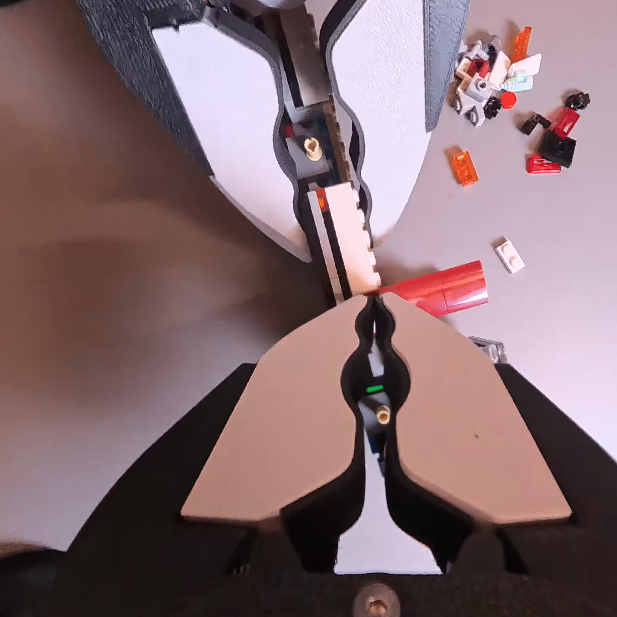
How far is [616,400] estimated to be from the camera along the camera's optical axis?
189mm

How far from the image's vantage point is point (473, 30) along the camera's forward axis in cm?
20.5

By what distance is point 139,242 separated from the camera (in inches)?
9.03

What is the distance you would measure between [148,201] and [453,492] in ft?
0.698

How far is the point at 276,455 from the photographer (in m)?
0.075

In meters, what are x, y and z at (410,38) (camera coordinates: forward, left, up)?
(0.112, -0.029, 0.074)

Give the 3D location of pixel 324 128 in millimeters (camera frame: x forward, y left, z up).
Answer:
(160, -8, 69)

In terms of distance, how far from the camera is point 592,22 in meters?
0.196

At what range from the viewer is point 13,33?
0.240 m

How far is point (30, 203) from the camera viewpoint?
23.8 cm

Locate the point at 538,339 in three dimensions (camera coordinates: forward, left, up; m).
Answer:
(0.196, -0.123, -0.017)

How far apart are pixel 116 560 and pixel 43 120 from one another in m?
0.241

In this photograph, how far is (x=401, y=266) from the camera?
0.208 meters

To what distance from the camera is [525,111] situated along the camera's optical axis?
0.200 metres
